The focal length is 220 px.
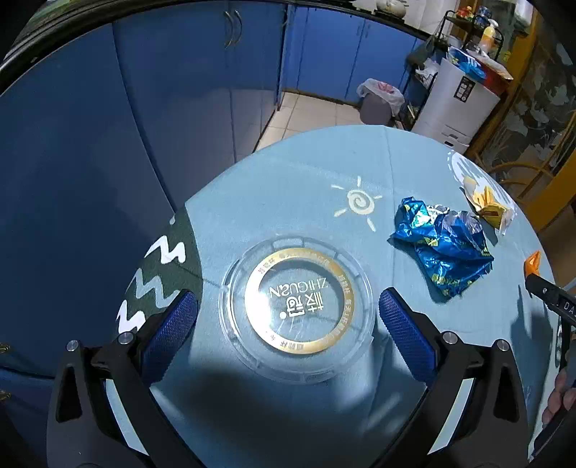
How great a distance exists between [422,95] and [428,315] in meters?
1.479

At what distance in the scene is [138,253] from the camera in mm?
320

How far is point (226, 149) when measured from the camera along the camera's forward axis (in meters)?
0.657

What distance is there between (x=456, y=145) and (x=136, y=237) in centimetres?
143.5

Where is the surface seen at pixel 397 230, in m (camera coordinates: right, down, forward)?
(0.079, -0.001, 0.147)

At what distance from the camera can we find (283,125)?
1.239 metres

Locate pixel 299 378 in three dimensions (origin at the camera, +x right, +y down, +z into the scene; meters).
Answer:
(0.006, 0.077, 0.098)

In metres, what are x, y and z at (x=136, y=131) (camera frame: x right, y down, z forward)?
(-0.221, -0.146, 0.246)

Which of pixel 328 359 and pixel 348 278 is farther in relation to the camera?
pixel 348 278

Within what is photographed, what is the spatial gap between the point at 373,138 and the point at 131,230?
36.7cm

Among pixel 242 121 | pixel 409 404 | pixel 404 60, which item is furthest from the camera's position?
pixel 404 60

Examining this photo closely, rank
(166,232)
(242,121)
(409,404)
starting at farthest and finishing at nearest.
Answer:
(242,121) > (166,232) > (409,404)

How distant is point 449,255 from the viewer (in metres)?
0.118

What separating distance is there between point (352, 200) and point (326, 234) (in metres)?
0.040

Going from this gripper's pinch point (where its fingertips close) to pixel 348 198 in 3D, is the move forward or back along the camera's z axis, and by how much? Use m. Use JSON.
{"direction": "forward", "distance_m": 0.033}

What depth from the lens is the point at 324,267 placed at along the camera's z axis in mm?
131

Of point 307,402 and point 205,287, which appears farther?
point 205,287

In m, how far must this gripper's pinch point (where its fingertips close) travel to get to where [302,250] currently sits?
0.025

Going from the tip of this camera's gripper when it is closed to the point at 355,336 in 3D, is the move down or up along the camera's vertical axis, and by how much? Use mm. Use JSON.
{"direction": "down", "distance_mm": 24}

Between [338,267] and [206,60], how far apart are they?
1.615 ft

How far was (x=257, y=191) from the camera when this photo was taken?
158 millimetres

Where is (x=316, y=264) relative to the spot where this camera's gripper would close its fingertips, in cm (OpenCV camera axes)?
(1.8, -1.5, 0.1)

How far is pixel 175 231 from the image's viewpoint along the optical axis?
0.443ft

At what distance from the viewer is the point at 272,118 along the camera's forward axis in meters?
1.277

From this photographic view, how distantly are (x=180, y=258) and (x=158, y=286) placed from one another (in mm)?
22

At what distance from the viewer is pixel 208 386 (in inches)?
3.52
